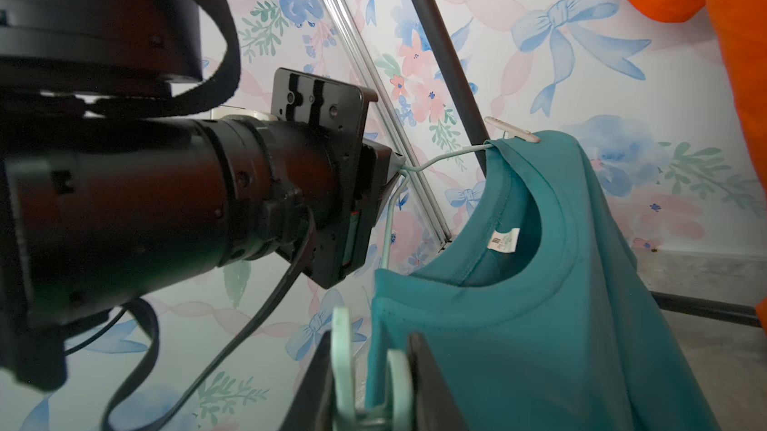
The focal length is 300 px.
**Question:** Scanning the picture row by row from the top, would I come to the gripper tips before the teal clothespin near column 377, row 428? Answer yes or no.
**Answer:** yes

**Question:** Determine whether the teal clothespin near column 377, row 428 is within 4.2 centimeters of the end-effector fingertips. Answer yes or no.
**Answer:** yes

